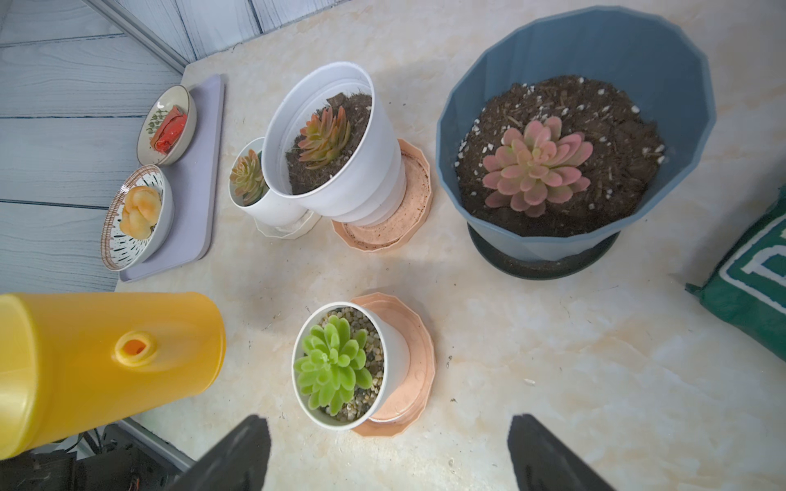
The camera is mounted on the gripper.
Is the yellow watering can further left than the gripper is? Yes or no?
Yes.
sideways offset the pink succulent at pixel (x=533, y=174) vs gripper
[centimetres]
8.8 to the right
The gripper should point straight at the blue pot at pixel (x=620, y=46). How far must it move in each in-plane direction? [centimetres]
13.4 to the right; 12.2 up
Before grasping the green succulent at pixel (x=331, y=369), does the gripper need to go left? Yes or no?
Yes.
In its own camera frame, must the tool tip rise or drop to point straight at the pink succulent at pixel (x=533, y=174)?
up
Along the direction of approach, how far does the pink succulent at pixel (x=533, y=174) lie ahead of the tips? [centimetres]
11.4
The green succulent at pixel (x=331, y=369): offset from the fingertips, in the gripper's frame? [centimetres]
4.3 to the left; 6.5 down; 8.2 forward
